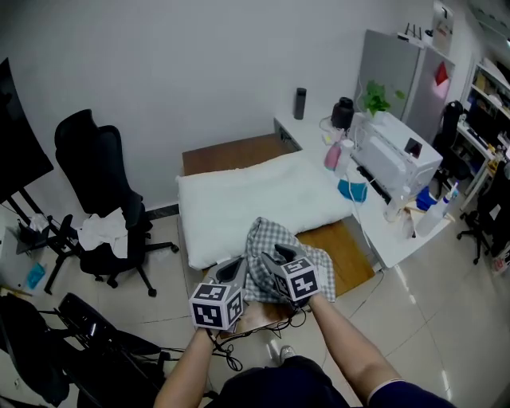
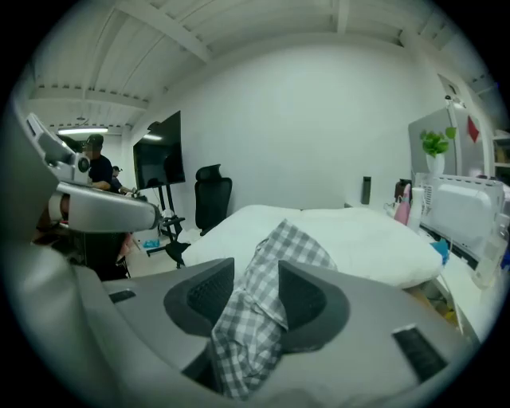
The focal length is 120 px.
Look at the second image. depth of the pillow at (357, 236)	247 millimeters
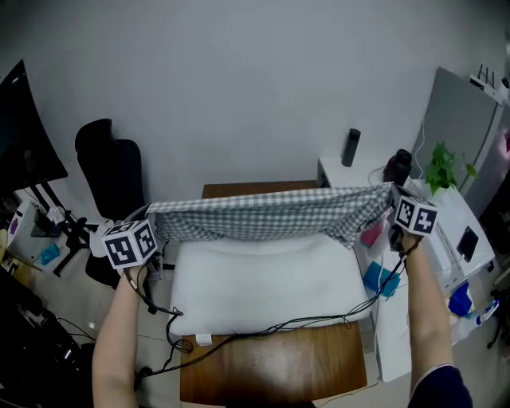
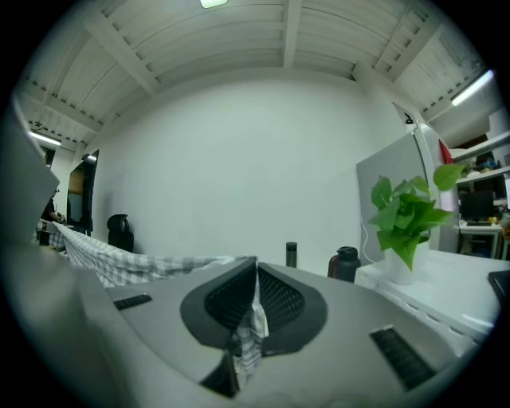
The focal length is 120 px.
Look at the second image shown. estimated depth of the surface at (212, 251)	254 millimeters
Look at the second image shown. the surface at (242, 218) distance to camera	431 millimeters
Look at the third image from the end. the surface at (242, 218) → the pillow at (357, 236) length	366 millimeters
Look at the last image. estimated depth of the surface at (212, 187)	794 millimeters
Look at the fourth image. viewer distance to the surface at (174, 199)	810 millimeters
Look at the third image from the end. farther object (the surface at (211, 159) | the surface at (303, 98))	the surface at (211, 159)
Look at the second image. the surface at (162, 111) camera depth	1483 millimeters
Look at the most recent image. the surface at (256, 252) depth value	738 millimeters
